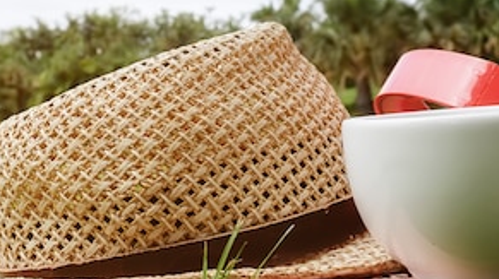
For the hat band at <211, 250> and the white ceramic cup at <484, 187>, whose distance to the camera is larger?

the hat band

Need depth of the cup rim at <475, 112> from the camera. Report lengths in millimetres.

around 547 mm

How far away from the viewer does the straw hat at <167, 185> sit? Report lengths in millimetres.

around 646 mm

What distance separates the white ceramic cup at <484, 187> from the point at <40, 172>? Report lengths in millimetres.

around 229 mm

Where along the depth axis is the point at <420, 192>, counting from the camera? Report lengths in millimetres.

around 549 mm

Pick the nearer of the point at <242, 79> and the point at <395, 204>.

the point at <395, 204>

Need depth of the point at <40, 172> from the camera. Report lengths in millimetres.

around 667 mm

